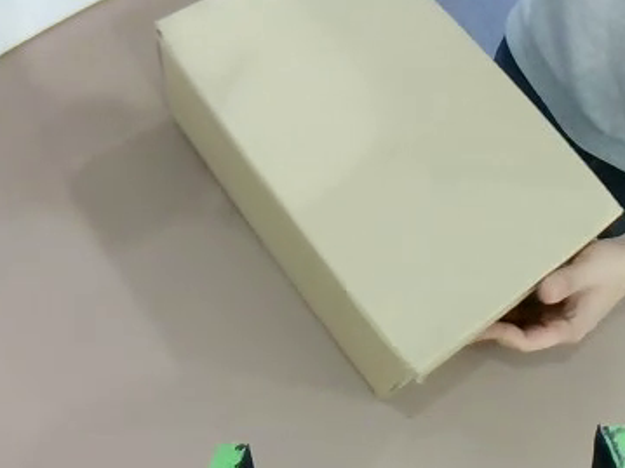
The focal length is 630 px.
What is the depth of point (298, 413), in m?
0.489
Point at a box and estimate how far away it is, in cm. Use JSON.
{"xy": [406, 187], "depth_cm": 44.4}
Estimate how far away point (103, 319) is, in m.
0.494
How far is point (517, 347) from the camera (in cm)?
49.3
